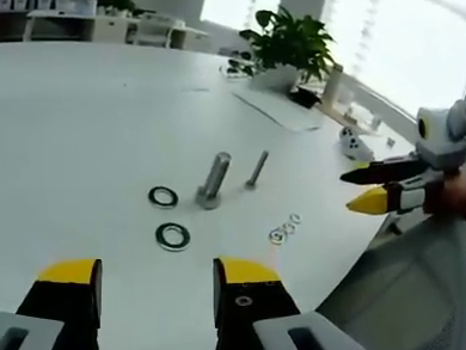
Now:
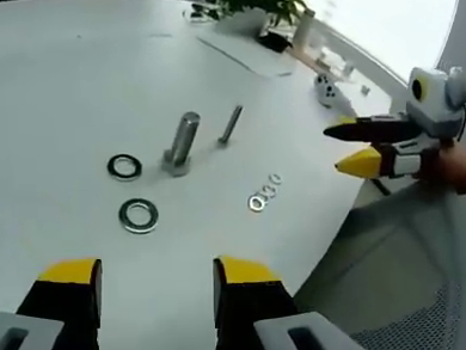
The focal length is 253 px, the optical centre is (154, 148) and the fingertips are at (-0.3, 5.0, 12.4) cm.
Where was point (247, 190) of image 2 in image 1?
[269, 226]
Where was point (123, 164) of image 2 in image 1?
[162, 194]
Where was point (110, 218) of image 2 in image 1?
[147, 236]
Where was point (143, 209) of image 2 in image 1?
[177, 231]
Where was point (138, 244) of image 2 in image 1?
[170, 260]
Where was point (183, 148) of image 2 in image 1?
[215, 183]
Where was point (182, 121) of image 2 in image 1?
[215, 159]
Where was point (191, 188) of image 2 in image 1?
[221, 219]
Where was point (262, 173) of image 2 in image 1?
[284, 213]
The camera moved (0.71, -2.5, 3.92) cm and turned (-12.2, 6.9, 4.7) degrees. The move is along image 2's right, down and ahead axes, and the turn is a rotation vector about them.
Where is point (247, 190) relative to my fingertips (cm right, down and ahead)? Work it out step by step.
Same point in image 1: (269, 226)
Lens distortion: too large to triangulate
Depth by eye ≈ 27.4 cm
Right of the camera ≈ 10.8 cm
Down from the camera ≈ 4.8 cm
Offset = (right, down, depth) − fingertips = (10.8, 4.8, 27.4) − (-0.3, 5.0, 12.4) = (11.1, -0.2, 15.0) cm
Would the fingertips close on that exact spot? no
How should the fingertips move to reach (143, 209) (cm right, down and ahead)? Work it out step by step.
Same point in image 1: (177, 231)
Lens distortion: too large to triangulate
Depth by eye ≈ 23.2 cm
Right of the camera = (x − centre x) × depth ÷ focal length = (143 − 154) × 23.2 ÷ 253 = -1.0 cm
Down from the camera = (y − centre y) × depth ÷ focal length = (209 − 148) × 23.2 ÷ 253 = 5.6 cm
Offset = (right, down, depth) − fingertips = (-1.0, 5.6, 23.2) − (-0.3, 5.0, 12.4) = (-0.7, 0.6, 10.8) cm
Would the fingertips close on that exact spot? no
